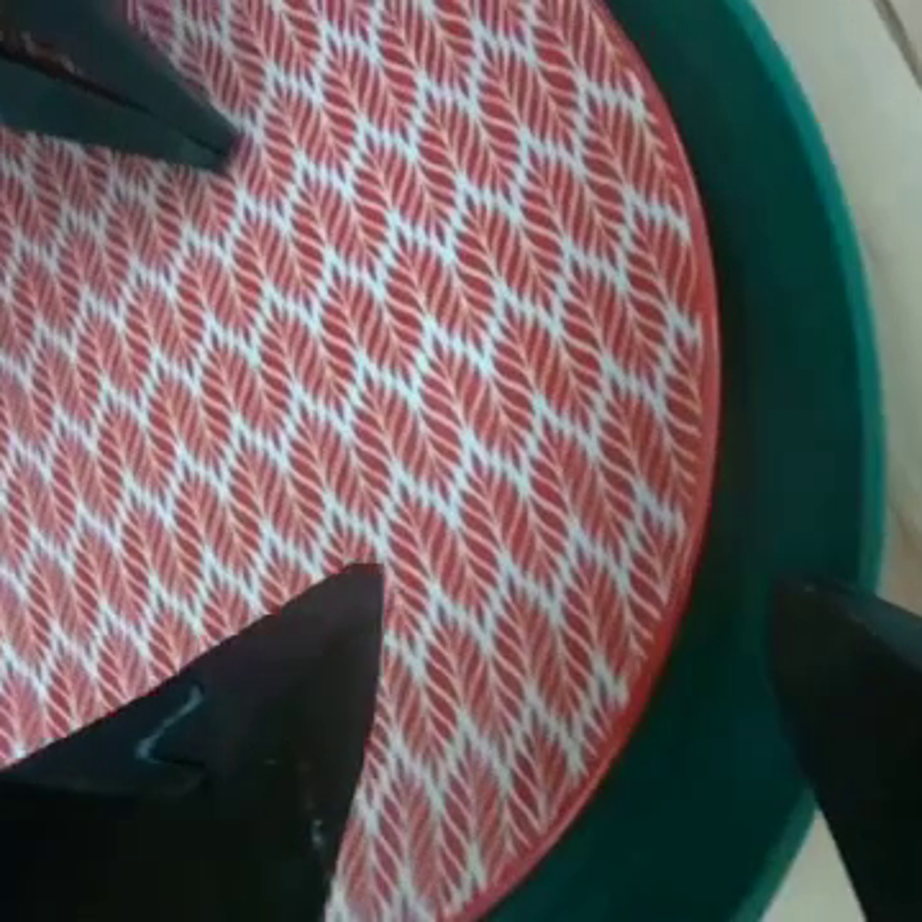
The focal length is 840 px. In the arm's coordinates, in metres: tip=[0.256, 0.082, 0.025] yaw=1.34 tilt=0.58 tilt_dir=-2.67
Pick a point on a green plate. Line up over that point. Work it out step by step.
Green plate: at (685, 836)
Going straight down, the gripper lands at: (663, 584)
Error right in the image: about 0.003 m
Error up in the image: about -0.040 m
Image right, in the arm's axes = (cos(yaw), sin(yaw)) = (cos(1.34), sin(1.34)) = (0.229, 0.973)
Image up, in the arm's axes = (-sin(yaw), cos(yaw)) = (-0.973, 0.229)
Move = error right * image right + error up * image up = 0.003 * (0.229, 0.973) + (-0.040) * (-0.973, 0.229) = (0.040, -0.006) m
Goal = tip + move = (0.256, 0.082) + (0.040, -0.006) = (0.296, 0.076) m
Distance to move = sqrt(0.040^2 + (-0.006)^2) = 0.040 m
Lined up to begin with (within 0.02 m)? 0.040 >= 0.02, so no
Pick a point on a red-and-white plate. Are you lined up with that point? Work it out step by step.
Red-and-white plate: at (188, 385)
Going straight down, the gripper lands at: (663, 584)
Error right in the image: about -0.097 m
Error up in the image: about 0.037 m
Image right, in the arm's axes = (cos(yaw), sin(yaw)) = (cos(1.34), sin(1.34)) = (0.229, 0.973)
Image up, in the arm's axes = (-sin(yaw), cos(yaw)) = (-0.973, 0.229)
Move = error right * image right + error up * image up = -0.097 * (0.229, 0.973) + 0.037 * (-0.973, 0.229) = (-0.058, -0.086) m
Goal = tip + move = (0.256, 0.082) + (-0.058, -0.086) = (0.198, -0.004) m
Distance to move = sqrt((-0.058)^2 + (-0.086)^2) = 0.104 m
Lined up (within 0.02 m)? 0.104 >= 0.02, so no
